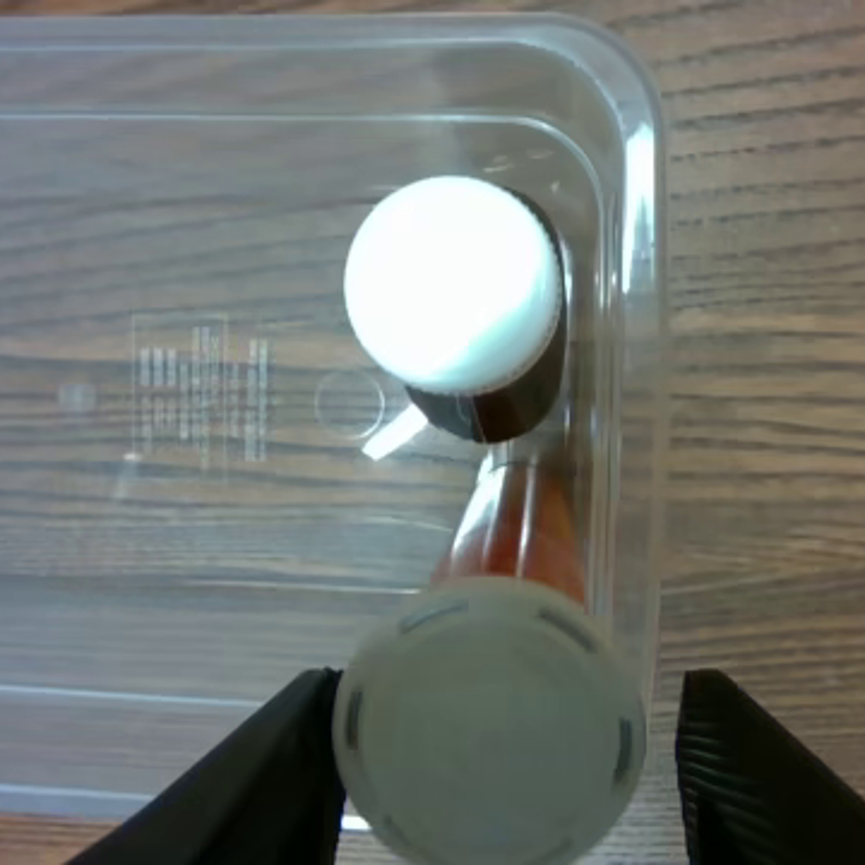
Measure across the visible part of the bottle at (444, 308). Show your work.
Actual size ≈ 3.0 cm
Edges: (347, 308), (565, 308)
Size in pixels = 565 − 347 = 218 px
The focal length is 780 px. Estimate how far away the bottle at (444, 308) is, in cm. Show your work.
Distance = focal length × actual size ÷ size in pixels = 780 × 3.0 ÷ 218 = 10.7 cm
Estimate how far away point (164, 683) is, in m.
0.238
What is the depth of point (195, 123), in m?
0.224
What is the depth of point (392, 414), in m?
0.225
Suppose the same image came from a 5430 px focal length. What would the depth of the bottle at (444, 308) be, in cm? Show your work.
Distance = focal length × actual size ÷ size in pixels = 5430 × 3.0 ÷ 218 = 74.7 cm
